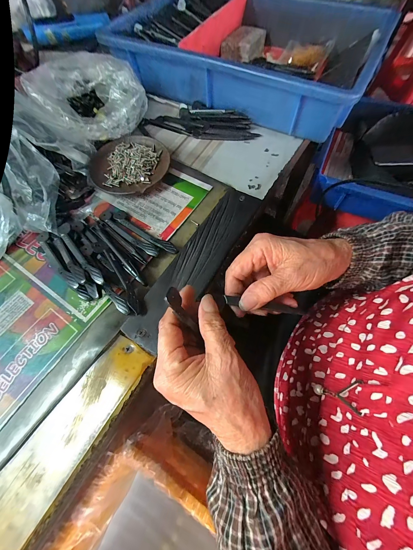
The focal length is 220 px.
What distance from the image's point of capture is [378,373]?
0.604 feet

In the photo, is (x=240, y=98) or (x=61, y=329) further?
(x=240, y=98)

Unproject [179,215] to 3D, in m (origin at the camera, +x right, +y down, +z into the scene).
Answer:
(-0.036, -0.080, 0.297)

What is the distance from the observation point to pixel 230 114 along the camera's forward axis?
1.199 ft

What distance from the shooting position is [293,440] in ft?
0.88

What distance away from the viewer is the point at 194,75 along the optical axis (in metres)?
0.36

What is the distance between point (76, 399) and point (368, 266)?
317 millimetres

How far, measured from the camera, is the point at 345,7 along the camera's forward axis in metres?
0.41

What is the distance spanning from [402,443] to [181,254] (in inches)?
9.50

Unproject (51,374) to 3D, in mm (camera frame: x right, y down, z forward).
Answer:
(-150, 97, 215)

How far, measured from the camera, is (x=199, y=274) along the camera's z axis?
24.8cm

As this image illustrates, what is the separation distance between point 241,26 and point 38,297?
2.263 feet

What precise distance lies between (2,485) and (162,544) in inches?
15.40

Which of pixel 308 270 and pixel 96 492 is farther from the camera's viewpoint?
pixel 96 492

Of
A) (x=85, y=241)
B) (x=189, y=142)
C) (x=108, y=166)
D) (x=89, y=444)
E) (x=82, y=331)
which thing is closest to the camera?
(x=89, y=444)

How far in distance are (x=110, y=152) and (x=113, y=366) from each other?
317 mm

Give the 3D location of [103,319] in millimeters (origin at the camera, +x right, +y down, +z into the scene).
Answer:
(-109, 47, 235)

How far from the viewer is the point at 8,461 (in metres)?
0.19

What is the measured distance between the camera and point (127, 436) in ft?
1.03

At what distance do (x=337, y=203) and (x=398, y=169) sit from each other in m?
0.16

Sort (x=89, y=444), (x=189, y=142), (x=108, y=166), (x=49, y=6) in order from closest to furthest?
(x=89, y=444), (x=108, y=166), (x=189, y=142), (x=49, y=6)

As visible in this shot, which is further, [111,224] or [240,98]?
[240,98]

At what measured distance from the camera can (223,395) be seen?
0.15 m
